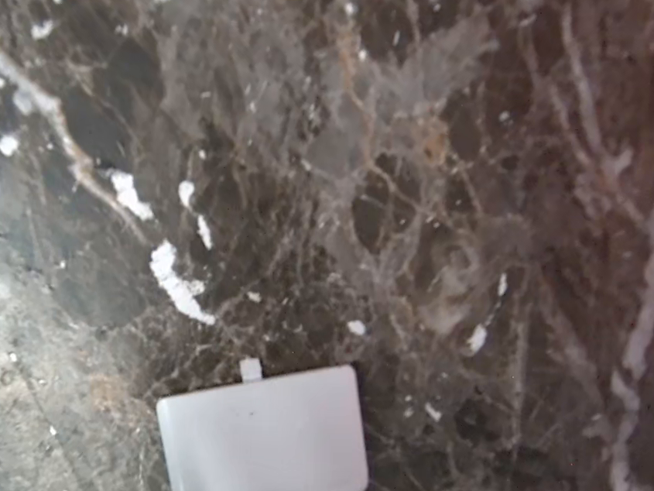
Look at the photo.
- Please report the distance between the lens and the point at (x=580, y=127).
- 133 mm.
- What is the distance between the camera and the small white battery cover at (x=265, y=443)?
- 122 mm.
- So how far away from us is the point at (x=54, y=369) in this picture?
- 113 mm.
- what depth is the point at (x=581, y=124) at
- 133 mm.
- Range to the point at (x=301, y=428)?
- 124 mm.
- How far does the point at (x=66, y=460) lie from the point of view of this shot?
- 117 mm.
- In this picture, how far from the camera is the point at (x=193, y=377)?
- 122 mm.
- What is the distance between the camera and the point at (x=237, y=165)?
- 117 mm.
